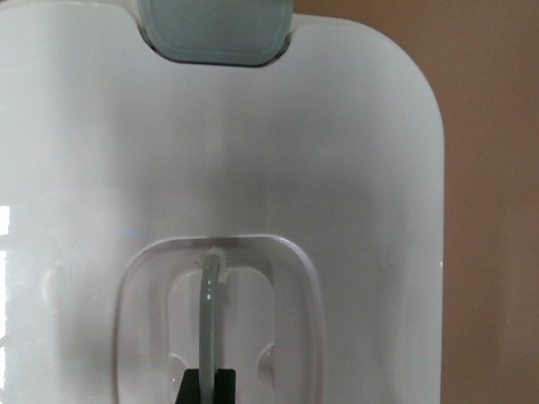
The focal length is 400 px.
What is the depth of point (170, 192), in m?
0.182
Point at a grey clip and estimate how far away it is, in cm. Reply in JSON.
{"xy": [214, 30], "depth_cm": 17.6}
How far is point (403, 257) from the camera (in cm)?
20.0
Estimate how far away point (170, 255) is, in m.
0.183
